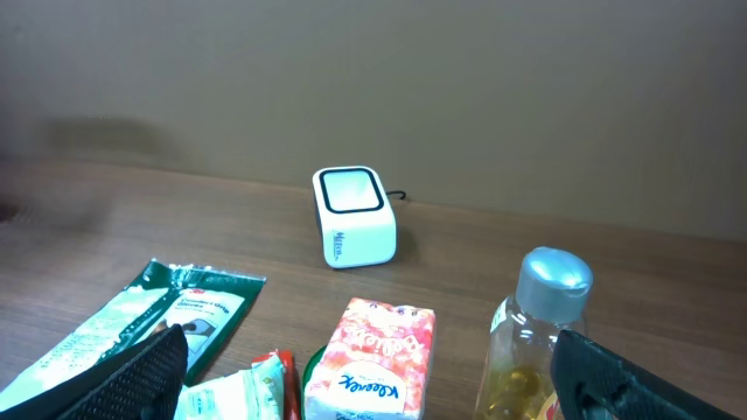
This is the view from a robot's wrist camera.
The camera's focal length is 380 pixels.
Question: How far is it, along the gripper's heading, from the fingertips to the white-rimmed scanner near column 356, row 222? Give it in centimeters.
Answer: 32.5 centimeters

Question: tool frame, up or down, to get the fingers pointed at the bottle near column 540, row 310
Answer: Down

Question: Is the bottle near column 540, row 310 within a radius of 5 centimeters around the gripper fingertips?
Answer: No

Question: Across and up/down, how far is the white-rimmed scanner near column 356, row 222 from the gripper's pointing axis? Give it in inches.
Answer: 0.7 inches to the left, then 5.0 inches down

